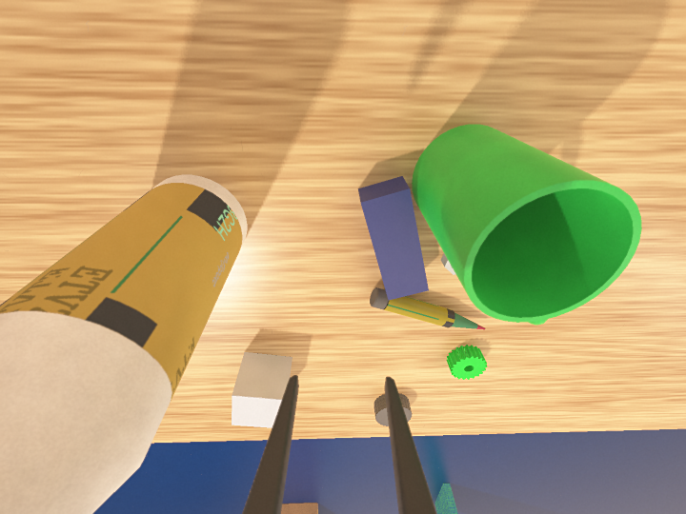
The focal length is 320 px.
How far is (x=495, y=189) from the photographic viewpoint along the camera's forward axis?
0.12 metres

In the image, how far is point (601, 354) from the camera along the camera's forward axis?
31.5 centimetres

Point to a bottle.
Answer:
(109, 345)

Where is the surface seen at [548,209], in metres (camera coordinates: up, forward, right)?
(0.026, 0.172, 0.112)

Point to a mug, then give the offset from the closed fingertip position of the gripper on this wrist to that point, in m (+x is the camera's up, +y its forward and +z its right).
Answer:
(534,240), offset (0.059, 0.049, 0.107)

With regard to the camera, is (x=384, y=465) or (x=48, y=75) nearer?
(x=48, y=75)

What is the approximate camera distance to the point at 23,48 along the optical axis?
165 mm

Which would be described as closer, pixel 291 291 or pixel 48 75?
pixel 48 75

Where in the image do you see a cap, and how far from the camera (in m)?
(382, 409), 0.329 m

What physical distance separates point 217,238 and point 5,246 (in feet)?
0.60

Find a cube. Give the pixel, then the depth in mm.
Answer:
[259, 389], 268 mm

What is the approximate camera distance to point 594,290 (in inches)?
5.39

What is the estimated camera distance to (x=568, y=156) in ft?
0.67

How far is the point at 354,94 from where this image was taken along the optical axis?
18.1cm

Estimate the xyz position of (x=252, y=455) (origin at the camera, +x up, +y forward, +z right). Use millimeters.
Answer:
(-1153, 1832, -528)

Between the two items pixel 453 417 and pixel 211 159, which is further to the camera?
pixel 453 417

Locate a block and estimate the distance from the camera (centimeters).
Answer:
(394, 236), 20.7 centimeters

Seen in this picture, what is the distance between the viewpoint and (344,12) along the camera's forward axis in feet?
0.53

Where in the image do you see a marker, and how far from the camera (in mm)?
(420, 310), 255 mm

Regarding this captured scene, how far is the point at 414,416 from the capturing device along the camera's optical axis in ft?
1.20

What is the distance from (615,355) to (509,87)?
0.30 meters

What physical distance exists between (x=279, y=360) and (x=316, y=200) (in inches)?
6.43

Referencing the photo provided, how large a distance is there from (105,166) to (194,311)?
13.2cm
